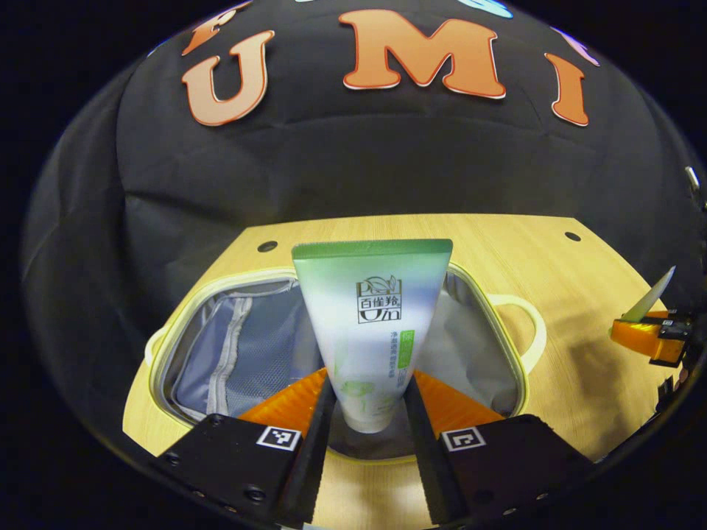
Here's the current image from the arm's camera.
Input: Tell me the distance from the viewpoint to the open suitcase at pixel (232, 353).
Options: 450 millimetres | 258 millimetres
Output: 258 millimetres
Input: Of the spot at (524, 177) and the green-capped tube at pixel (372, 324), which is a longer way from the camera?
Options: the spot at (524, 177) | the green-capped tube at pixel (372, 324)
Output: the spot at (524, 177)
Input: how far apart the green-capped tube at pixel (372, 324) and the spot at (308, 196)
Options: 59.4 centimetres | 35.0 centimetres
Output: 59.4 centimetres
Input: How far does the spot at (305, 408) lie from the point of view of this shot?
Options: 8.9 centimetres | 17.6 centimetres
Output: 8.9 centimetres
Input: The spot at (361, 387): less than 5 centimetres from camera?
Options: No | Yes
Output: No
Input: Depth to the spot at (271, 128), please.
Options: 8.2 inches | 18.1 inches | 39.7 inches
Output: 18.1 inches
